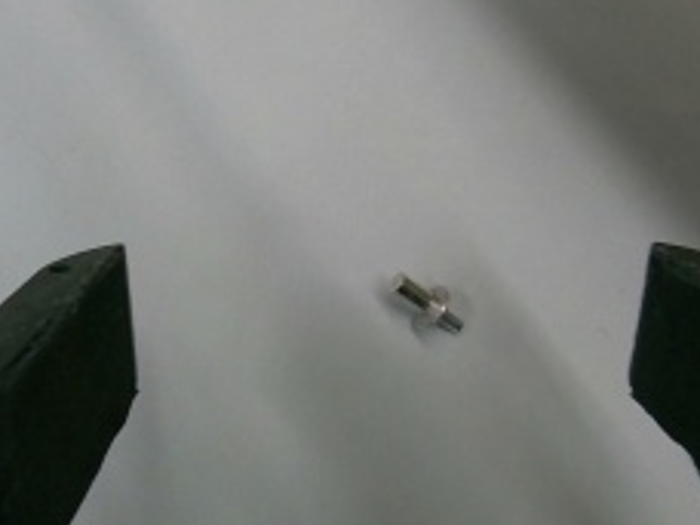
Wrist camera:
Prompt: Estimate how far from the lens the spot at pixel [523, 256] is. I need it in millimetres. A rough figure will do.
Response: 138

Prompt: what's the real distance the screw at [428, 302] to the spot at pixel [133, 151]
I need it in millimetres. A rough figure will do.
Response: 70

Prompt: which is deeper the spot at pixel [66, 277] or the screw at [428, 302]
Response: screw at [428, 302]

